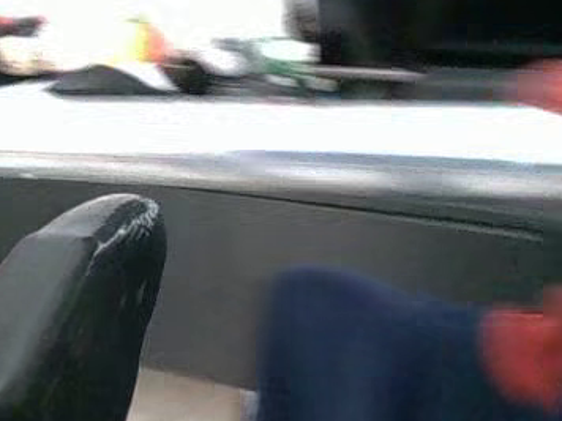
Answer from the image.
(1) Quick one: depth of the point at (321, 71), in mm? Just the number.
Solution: 924
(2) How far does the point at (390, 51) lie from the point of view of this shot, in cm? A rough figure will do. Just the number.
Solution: 89
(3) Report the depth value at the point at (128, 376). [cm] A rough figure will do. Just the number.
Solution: 8
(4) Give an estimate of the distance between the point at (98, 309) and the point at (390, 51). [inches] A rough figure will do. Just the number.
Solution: 34
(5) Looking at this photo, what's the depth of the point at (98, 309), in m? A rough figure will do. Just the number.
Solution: 0.07
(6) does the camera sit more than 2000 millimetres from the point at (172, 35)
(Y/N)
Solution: N
